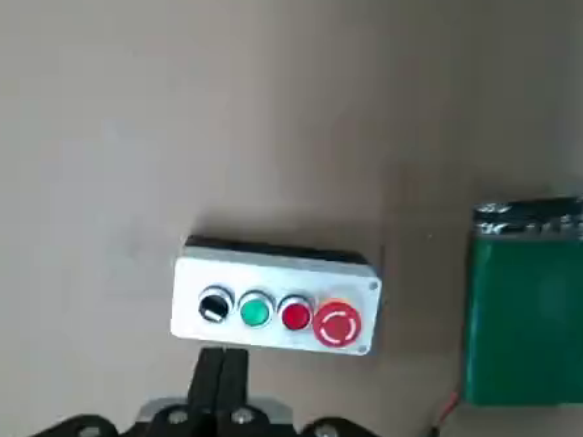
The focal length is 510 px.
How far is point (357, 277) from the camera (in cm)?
41.9
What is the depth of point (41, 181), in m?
0.466
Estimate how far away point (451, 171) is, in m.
0.466
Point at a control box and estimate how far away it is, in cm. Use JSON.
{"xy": [275, 311], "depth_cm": 41.9}
